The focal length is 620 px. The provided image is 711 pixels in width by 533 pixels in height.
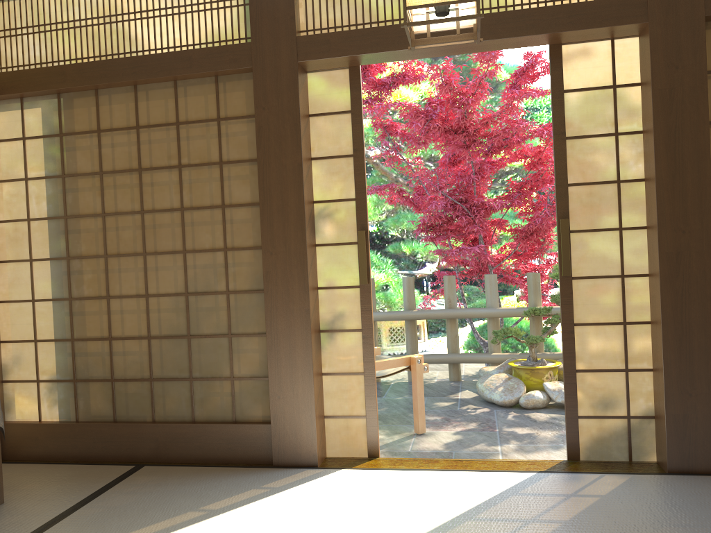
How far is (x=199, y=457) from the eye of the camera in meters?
3.57

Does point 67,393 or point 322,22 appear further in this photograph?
point 67,393

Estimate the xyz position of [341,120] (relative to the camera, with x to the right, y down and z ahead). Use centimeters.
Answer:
(-8, -84, 352)

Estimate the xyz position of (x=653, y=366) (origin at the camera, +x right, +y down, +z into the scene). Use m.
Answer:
(1.55, 0.52, 3.22)

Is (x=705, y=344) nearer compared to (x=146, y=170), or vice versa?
(x=705, y=344)

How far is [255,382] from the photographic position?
354 centimetres

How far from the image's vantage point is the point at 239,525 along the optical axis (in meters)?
2.68

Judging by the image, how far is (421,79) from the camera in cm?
663

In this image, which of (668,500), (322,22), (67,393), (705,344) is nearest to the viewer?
(668,500)

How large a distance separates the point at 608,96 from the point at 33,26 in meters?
3.39

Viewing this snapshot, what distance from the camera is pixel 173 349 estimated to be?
364 centimetres

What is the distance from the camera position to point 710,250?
299 centimetres

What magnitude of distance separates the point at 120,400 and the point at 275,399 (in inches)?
40.0

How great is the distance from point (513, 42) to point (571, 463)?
7.35 ft

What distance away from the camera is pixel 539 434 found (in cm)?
413

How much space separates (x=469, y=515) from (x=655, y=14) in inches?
99.4

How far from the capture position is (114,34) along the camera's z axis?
366cm

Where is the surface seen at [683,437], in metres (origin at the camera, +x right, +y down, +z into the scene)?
(1.61, 0.84, 3.03)

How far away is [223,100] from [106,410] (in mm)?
1981

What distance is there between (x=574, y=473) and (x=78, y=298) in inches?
117

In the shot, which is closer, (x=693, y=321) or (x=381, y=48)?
(x=693, y=321)

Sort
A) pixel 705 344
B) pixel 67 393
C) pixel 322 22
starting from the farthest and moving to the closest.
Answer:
1. pixel 67 393
2. pixel 322 22
3. pixel 705 344

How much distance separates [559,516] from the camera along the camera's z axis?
261 centimetres
